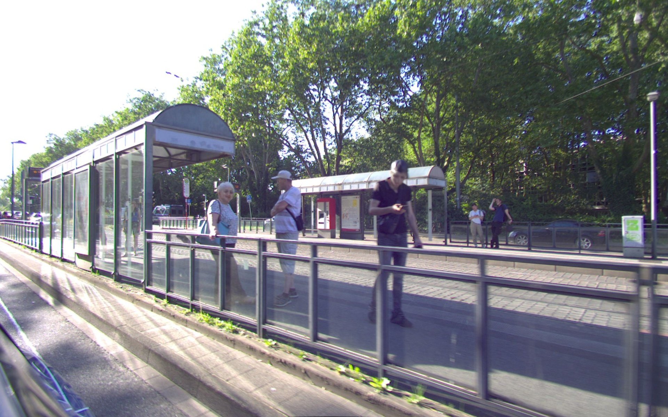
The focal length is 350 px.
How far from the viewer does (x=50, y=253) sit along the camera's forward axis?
32.8ft

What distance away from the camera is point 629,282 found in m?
7.71

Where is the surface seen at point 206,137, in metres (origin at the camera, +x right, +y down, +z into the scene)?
(-2.20, -1.23, 6.23)

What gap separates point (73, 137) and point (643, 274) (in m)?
91.4

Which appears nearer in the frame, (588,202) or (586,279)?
(586,279)

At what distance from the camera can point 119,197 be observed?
21.1ft

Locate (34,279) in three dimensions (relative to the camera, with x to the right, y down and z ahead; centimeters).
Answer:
(-639, 152, 753)

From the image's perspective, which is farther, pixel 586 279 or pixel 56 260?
pixel 56 260

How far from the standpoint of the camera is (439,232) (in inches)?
1049

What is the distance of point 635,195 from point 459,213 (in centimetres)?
1046

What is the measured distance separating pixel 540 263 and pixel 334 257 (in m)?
6.14

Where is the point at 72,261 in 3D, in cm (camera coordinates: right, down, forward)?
(-596, 122, 807)

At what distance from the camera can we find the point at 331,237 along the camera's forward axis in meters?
17.4

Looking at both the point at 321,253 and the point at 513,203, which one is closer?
the point at 321,253

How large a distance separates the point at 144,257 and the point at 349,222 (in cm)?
2331

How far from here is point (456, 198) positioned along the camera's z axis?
2719 centimetres

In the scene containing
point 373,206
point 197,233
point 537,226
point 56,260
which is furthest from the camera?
point 537,226

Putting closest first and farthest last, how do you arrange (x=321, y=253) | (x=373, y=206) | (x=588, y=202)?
1. (x=373, y=206)
2. (x=321, y=253)
3. (x=588, y=202)

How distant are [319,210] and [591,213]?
20.9 meters

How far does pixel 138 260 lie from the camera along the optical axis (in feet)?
29.5

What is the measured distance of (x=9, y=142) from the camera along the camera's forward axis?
15.9m

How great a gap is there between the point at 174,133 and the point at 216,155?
1.35m

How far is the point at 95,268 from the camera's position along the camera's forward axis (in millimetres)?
7204
